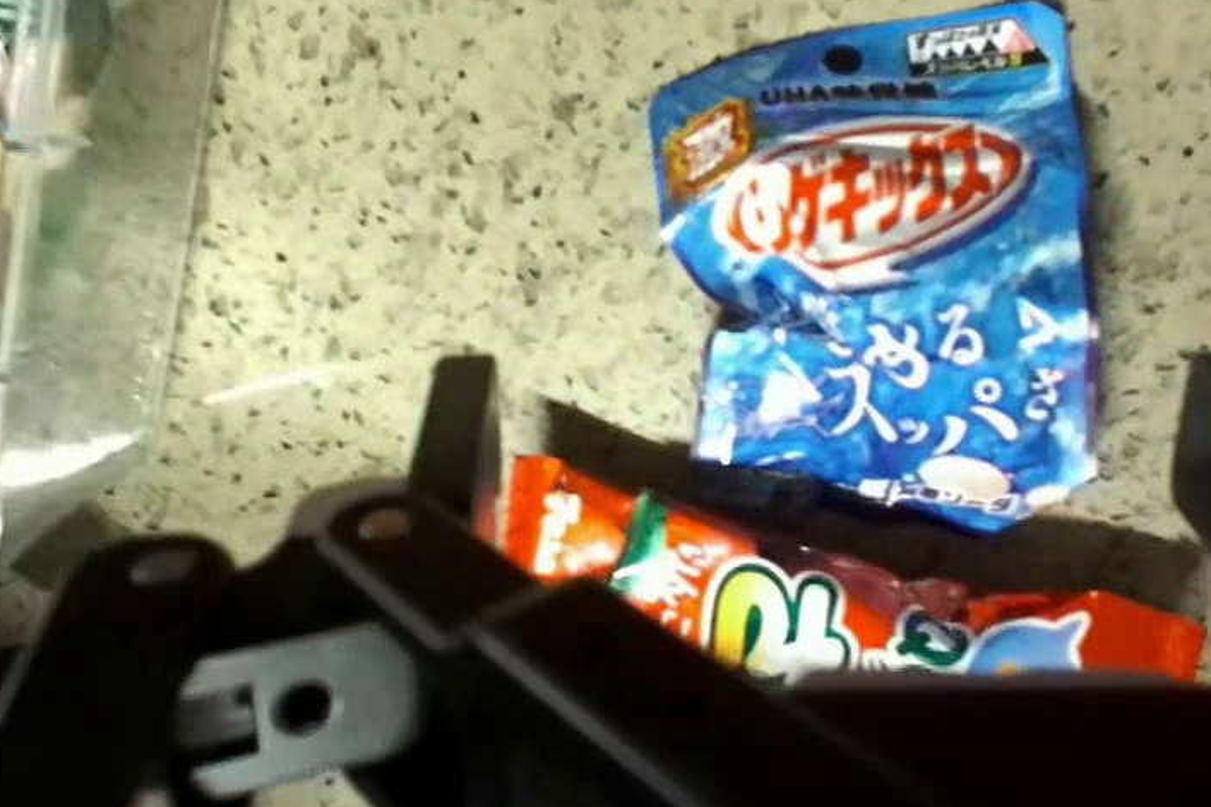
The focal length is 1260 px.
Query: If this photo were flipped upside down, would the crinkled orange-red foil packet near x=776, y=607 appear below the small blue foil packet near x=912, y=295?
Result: No.
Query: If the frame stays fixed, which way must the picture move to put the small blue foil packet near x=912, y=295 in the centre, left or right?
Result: Left.
